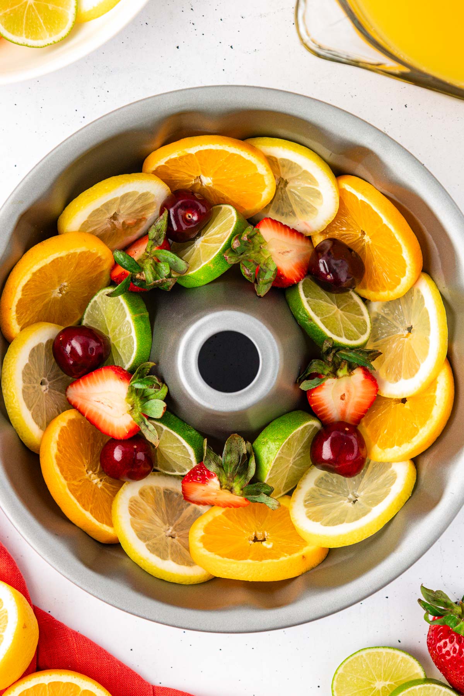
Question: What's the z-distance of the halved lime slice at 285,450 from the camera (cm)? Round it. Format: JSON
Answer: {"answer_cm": 45}

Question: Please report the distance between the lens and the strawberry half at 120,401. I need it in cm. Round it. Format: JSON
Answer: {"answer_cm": 45}

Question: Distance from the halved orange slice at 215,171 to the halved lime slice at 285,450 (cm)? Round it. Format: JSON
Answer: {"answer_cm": 14}

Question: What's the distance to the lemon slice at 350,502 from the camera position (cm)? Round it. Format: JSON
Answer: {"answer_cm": 45}

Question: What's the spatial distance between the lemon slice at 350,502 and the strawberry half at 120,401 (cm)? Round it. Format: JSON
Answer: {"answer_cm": 12}

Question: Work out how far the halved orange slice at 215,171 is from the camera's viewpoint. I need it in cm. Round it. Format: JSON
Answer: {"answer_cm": 45}

